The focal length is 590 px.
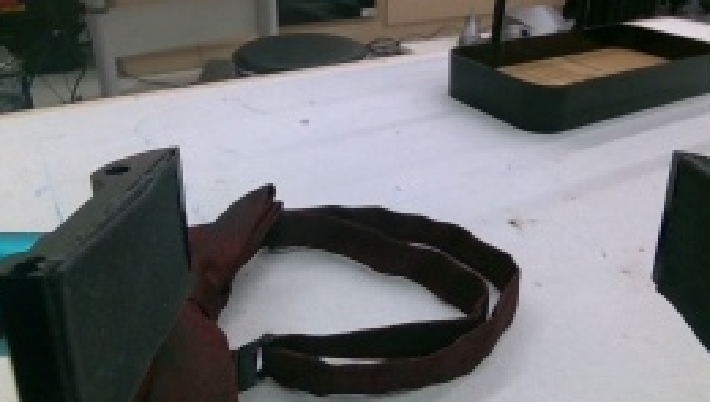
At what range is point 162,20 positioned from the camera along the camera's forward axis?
1.805 m

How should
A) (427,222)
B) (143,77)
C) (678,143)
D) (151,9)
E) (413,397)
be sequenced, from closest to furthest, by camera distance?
(413,397), (427,222), (678,143), (151,9), (143,77)

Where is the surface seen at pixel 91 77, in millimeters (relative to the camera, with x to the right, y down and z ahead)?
(-1052, -493, 2346)

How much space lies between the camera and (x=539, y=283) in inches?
8.78

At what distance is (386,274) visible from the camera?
0.227m

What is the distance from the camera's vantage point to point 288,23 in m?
2.543

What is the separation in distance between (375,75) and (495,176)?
0.178 meters

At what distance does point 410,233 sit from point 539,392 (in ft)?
0.250

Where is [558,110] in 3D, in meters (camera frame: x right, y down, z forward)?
(0.120, -0.053, 0.344)

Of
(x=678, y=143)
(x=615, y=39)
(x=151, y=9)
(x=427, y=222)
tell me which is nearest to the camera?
(x=427, y=222)

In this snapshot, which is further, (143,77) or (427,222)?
(143,77)

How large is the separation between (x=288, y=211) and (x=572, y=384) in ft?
0.388

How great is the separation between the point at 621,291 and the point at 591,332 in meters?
0.029

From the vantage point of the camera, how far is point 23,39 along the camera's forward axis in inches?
87.77

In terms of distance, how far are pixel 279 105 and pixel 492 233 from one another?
19.1cm

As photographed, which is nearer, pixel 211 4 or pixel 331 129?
pixel 331 129

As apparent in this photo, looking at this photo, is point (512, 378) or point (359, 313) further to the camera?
point (359, 313)

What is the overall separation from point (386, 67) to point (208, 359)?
0.361 m

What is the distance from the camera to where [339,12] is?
103.95 inches

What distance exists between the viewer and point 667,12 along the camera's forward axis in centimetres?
249.3

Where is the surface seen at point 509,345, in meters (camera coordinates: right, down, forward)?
(0.050, 0.046, 0.194)

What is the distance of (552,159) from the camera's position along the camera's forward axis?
31.8cm

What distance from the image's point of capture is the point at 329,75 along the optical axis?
0.447m
